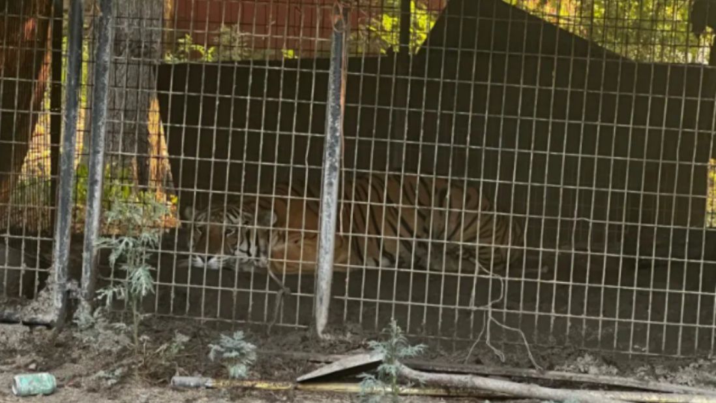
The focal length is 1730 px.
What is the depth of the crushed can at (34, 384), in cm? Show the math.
Edges: (11, 386), (57, 383)
Actual size ≈ 20.9 cm
Size in pixels = √((57 − 11)² + (386 − 383)²) = 46 px
Distance from the camera = focal length × actual size ÷ size in pixels = 1730 × 20.9 ÷ 46 = 786.0 cm
